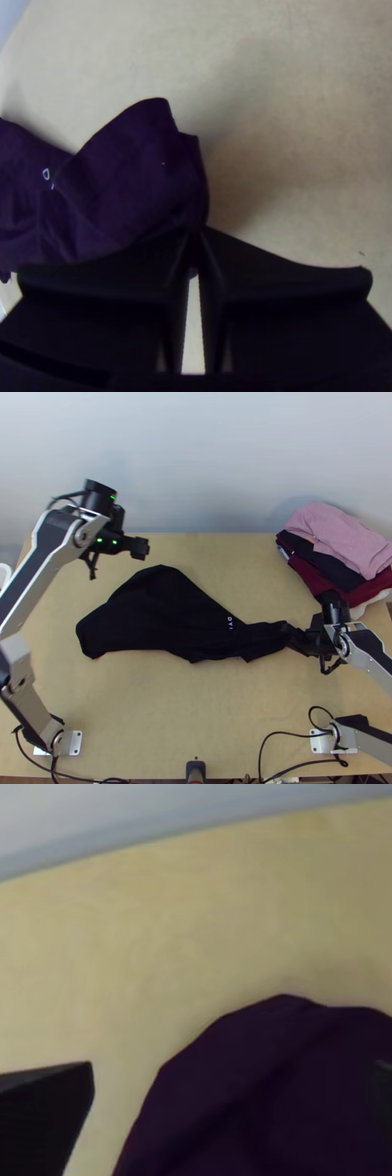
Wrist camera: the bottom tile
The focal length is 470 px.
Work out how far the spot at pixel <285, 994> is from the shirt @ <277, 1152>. 12.0 cm
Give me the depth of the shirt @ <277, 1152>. 30.8 cm
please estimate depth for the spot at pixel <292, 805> 48.1 cm
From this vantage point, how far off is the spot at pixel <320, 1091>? 32.1 cm
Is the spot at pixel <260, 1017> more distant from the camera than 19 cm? Yep
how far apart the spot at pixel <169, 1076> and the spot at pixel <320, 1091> 10.9 cm
